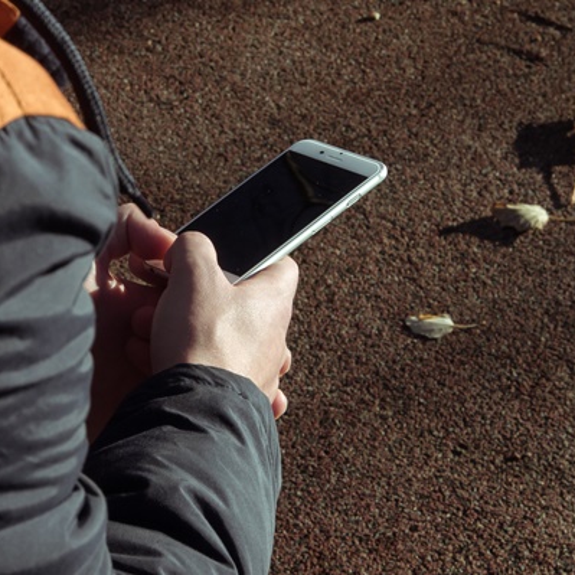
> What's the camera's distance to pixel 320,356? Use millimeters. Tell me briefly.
932mm from the camera.
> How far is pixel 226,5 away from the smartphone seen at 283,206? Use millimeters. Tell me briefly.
Around 349mm.
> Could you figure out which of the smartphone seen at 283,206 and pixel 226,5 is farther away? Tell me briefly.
Pixel 226,5 is further away.
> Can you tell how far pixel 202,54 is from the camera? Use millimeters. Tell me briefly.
Depth: 1099mm.
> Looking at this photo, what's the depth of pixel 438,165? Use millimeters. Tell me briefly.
Roughly 1023mm.
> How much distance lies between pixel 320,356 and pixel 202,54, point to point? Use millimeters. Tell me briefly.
The distance is about 268mm.
